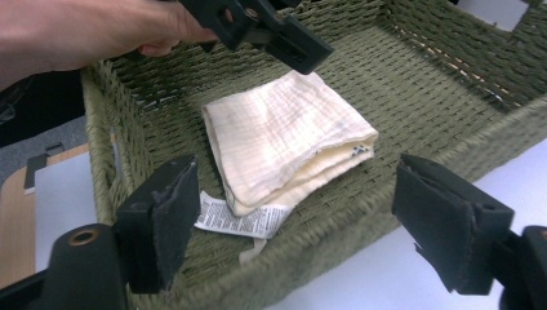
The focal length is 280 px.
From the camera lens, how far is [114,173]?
0.160 meters

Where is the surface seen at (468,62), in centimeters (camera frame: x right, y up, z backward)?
(22.8, 10.7, -32.4)

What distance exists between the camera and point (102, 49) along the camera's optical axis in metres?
0.192

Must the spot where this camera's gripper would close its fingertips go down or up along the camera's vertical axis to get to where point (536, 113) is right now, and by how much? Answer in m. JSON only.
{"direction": "up", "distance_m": 0.031}

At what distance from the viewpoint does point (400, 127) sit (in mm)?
299

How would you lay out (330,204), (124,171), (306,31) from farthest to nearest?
1. (330,204)
2. (124,171)
3. (306,31)

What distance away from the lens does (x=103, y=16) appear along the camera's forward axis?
0.582 ft

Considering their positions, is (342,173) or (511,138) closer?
(511,138)

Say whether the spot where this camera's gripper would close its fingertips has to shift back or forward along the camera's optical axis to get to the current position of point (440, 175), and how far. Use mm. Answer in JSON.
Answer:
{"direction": "back", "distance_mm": 32}

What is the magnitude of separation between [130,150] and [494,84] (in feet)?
1.249

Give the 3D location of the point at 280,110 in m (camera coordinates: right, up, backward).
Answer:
(0.008, 0.046, -0.293)

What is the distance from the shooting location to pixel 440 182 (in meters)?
0.077

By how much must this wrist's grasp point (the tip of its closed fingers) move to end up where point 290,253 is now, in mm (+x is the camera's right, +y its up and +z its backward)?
(-1, -35, -5)

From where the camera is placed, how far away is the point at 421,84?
33.5cm

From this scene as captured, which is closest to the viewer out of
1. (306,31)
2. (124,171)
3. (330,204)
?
(306,31)

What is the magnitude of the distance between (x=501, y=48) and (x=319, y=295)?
12.06 inches

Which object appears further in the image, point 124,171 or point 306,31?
point 124,171

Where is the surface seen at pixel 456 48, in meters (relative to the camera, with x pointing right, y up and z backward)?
(0.218, 0.126, -0.331)

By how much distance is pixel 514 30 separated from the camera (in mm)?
273

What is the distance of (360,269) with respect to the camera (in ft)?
0.732

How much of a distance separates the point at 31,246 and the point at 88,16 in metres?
0.223

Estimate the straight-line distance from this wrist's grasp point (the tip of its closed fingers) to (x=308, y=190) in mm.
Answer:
133

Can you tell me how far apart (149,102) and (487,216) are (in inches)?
13.46

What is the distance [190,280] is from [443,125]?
0.948 ft

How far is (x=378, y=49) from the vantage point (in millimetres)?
380

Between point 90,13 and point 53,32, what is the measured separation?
0.089 feet
